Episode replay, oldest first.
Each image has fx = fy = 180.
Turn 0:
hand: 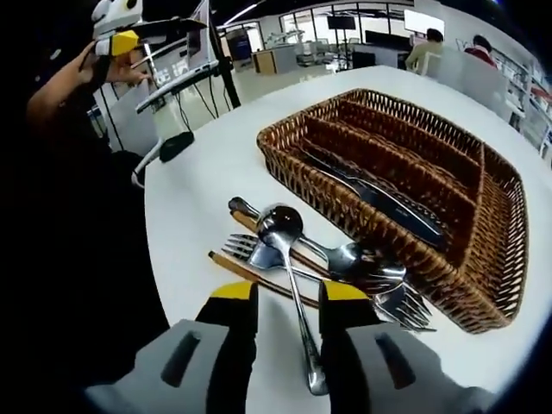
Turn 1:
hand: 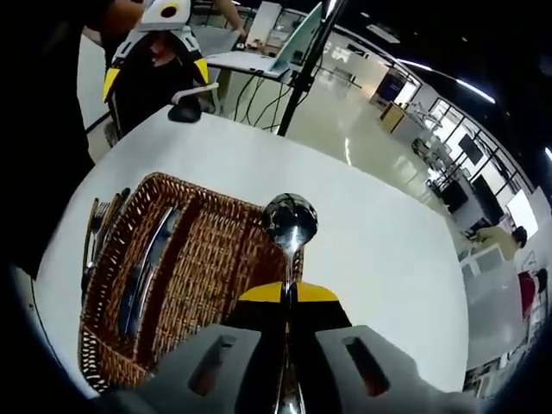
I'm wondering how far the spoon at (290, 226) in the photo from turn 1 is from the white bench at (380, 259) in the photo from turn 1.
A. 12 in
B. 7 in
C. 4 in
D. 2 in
A
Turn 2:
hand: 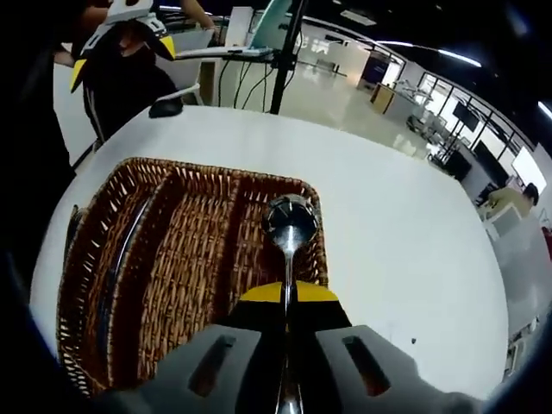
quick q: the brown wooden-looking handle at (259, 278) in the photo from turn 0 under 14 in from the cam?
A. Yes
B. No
A
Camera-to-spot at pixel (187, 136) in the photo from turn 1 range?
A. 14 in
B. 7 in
A
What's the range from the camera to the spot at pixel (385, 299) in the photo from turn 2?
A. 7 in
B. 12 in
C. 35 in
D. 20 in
A
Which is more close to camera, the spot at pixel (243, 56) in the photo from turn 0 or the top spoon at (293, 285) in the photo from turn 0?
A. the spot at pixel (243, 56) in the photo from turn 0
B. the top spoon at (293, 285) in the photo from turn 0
B
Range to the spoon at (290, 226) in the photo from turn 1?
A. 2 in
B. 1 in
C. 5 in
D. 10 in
C
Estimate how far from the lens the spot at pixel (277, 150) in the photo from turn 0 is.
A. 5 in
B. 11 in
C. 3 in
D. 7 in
D
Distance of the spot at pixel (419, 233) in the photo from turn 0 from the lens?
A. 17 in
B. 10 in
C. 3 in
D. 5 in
D
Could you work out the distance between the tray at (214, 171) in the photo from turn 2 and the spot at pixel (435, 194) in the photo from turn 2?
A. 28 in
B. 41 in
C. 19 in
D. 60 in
C
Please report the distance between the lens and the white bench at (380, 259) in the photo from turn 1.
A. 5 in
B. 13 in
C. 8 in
B
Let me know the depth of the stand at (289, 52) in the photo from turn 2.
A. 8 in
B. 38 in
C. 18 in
C
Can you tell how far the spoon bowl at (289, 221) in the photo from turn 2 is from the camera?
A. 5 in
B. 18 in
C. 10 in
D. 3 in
A
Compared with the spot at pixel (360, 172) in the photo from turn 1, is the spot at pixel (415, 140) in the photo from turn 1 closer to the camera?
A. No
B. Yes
A
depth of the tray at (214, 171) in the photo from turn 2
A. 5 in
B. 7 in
B
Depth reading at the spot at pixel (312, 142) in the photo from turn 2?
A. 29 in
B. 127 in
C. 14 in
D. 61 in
C
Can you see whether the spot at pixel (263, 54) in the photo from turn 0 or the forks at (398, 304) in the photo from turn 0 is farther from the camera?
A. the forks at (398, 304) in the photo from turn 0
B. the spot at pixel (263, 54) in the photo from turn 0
B
